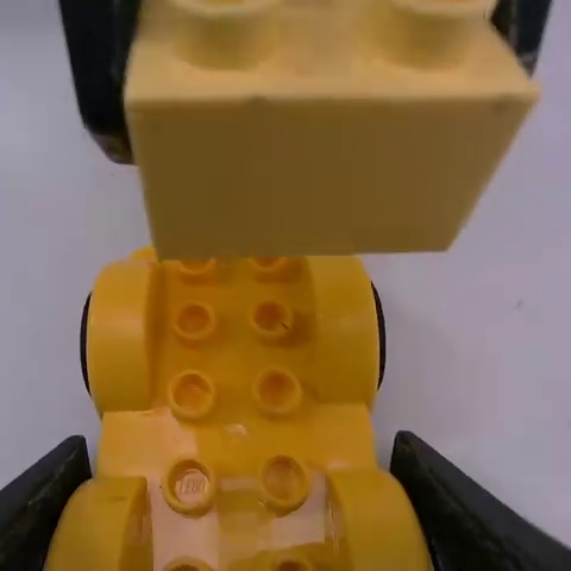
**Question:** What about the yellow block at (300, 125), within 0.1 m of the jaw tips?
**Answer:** yep

